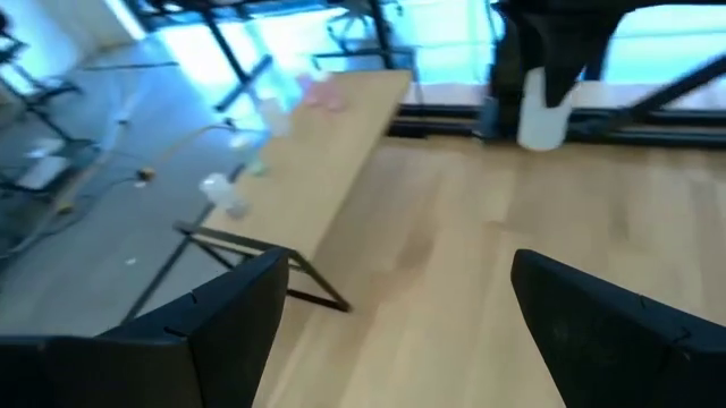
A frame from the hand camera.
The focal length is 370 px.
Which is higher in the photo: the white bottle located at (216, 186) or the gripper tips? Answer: In the photo, the white bottle located at (216, 186) appears higher than the gripper tips.
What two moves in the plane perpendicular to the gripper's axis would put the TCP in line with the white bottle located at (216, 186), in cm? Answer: Shift 20.6 cm left and 8.0 cm down.
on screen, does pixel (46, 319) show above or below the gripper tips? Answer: Pixel (46, 319) appears below the gripper tips in the photo.
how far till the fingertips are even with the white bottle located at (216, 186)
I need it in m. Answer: 0.356 m along the approach axis.
